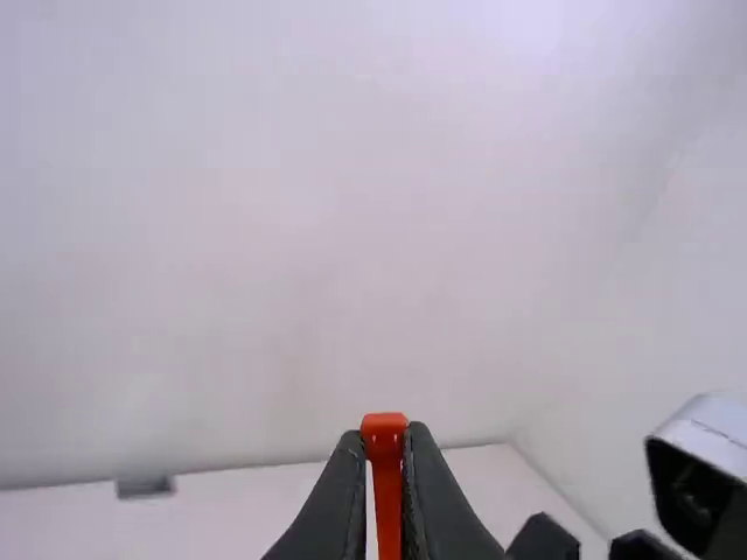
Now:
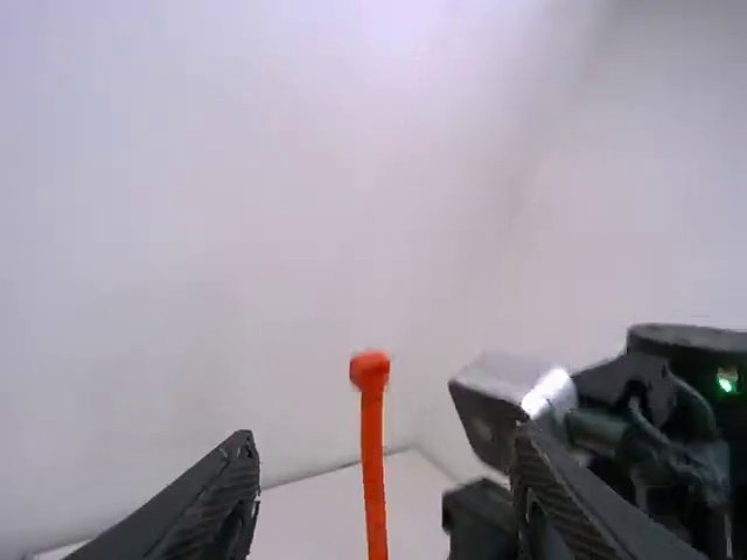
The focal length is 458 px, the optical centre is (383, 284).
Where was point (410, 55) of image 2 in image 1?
[545, 37]
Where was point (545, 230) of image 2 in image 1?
[678, 229]
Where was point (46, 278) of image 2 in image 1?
[198, 239]
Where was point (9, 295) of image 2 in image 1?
[171, 251]
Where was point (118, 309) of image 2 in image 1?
[252, 272]
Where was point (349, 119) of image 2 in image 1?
[476, 103]
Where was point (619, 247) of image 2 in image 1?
out of view
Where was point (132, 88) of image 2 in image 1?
[282, 70]
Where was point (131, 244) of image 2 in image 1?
[268, 214]
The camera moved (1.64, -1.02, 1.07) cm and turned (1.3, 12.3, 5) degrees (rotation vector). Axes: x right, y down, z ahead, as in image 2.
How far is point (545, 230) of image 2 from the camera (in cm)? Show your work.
Same point in image 1: (678, 229)
Lens distortion: small
Without the rotation = (678, 229) rotated by (-1.3, -12.3, -5) degrees = (549, 226)
Parallax in x = 549 - 545 = 4 px, too small to triangulate
Depth ≈ 97.8 cm
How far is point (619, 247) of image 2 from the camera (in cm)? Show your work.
Same point in image 1: out of view, so can't triangulate
Depth ≈ 88.6 cm
